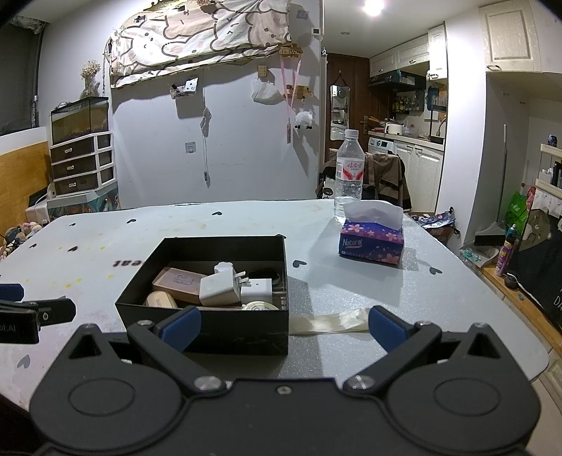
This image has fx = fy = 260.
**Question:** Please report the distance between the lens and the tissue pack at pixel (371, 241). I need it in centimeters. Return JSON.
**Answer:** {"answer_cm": 44.1}

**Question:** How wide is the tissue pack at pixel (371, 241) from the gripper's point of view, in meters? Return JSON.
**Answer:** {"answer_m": 0.067}

